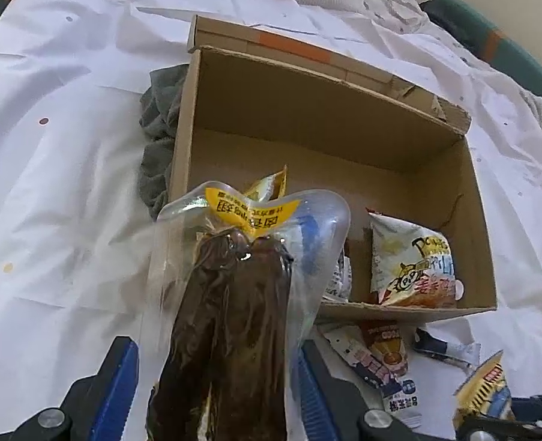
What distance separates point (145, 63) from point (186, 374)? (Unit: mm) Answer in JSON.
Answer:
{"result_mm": 474}
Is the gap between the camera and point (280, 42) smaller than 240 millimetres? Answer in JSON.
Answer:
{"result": false}
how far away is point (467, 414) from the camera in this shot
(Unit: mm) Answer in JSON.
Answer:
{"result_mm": 186}
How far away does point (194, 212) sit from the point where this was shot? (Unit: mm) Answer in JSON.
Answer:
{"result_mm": 126}
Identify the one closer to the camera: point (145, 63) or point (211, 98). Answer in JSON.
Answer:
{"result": "point (211, 98)"}
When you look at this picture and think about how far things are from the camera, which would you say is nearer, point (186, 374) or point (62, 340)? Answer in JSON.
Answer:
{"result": "point (186, 374)"}
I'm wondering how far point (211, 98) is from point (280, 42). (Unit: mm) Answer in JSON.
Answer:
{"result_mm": 187}
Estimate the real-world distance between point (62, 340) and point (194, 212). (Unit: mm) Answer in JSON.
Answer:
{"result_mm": 178}
